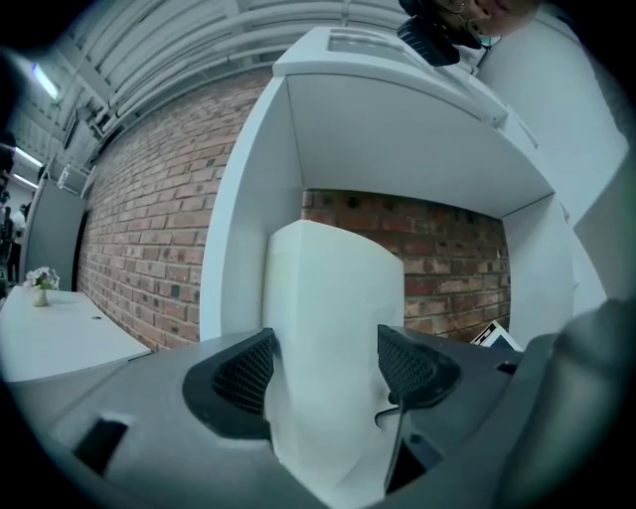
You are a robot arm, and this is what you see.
Question: how far apart the point at [350, 157] and the white alcove @ [397, 129]
Answer: Around 9cm

Question: Compute the depth of the white alcove @ [397, 129] in camera coordinates.
Answer: Around 17cm

Question: How far does the camera sit from the point at [431, 318]?
Answer: Around 35cm

Question: Please compare the point at [350, 157] and the point at [432, 302] and say which is nearer to the camera.
Answer: The point at [350, 157]

Question: Give the depth of the point at [403, 230] relative to the camera.
Answer: Around 39cm

